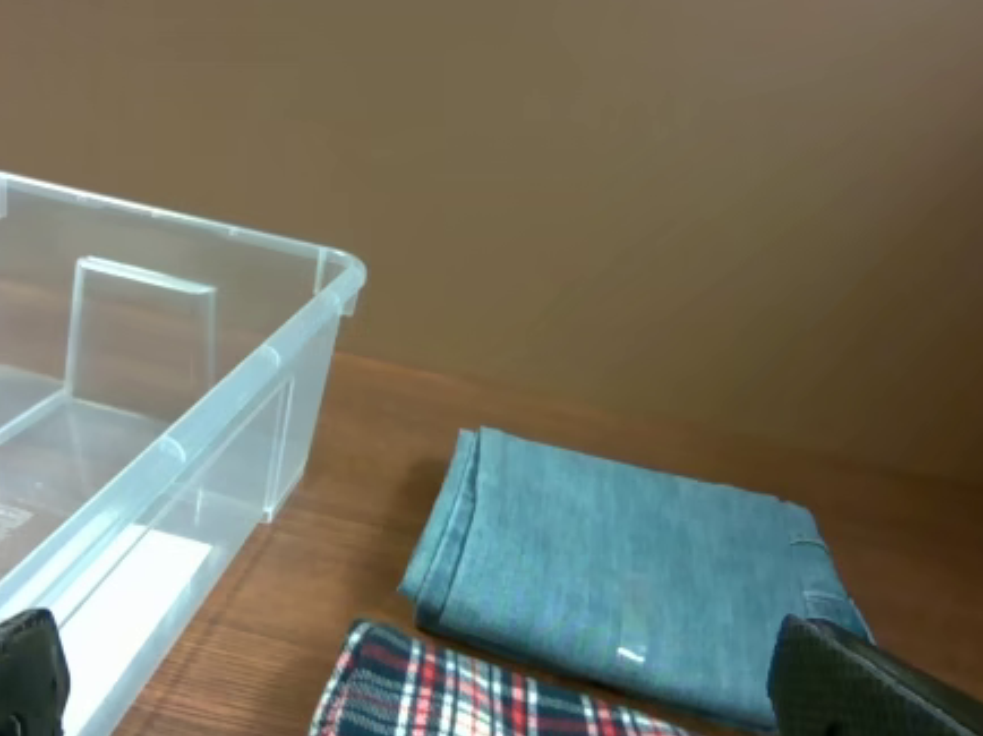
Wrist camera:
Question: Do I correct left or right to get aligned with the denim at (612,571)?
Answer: right

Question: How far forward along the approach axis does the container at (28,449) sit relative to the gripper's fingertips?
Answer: 29.8 centimeters

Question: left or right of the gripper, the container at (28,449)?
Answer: left

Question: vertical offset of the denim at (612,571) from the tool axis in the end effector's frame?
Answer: down: 17.2 centimeters

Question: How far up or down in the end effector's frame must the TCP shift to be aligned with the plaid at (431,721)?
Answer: down: 15.2 centimeters

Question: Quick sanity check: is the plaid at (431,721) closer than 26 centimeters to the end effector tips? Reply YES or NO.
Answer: YES

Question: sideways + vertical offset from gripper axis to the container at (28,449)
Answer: left: 24.1 centimeters; down: 14.3 centimeters

